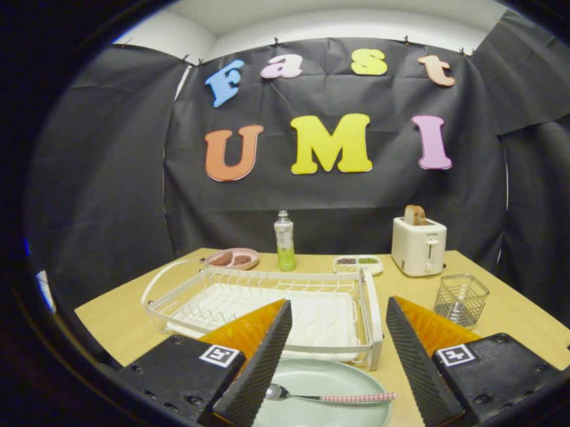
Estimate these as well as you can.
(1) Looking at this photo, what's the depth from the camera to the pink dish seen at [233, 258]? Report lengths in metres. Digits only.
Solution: 0.778
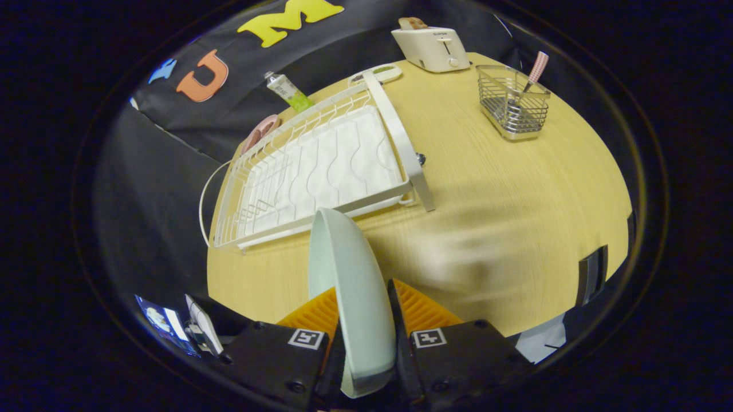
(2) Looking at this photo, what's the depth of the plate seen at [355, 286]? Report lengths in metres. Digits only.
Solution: 0.087
